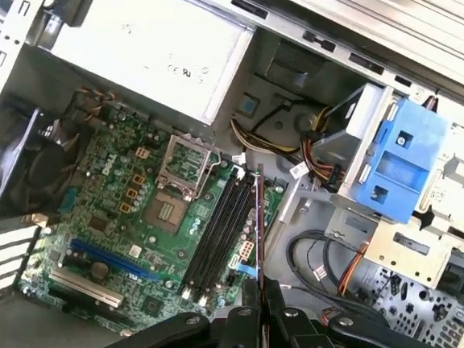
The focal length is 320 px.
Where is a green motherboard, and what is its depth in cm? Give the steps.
Location: (147, 189)
Opposite edges: (111, 329), (195, 139)
Span in the image = √((195 - 111)² + (329 - 139)²) = 208 px
Actual span ≈ 24.7 cm
Depth = focal length · actual span / span in the image = 320 · 24.7 / 208 = 38.0 cm
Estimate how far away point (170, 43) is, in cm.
23.1
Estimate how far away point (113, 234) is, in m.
0.376
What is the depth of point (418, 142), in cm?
22.6
